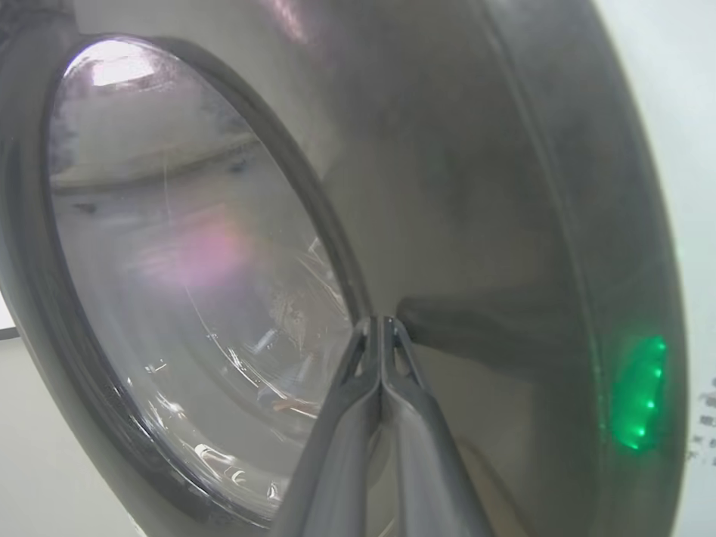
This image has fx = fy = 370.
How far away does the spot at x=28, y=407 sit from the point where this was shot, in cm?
90.8cm

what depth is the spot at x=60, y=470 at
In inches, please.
27.8in

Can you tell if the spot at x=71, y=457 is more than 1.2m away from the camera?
no

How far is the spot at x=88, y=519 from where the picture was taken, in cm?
59.4cm

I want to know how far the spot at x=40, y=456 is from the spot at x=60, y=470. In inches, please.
3.3in

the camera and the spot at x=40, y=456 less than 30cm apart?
no

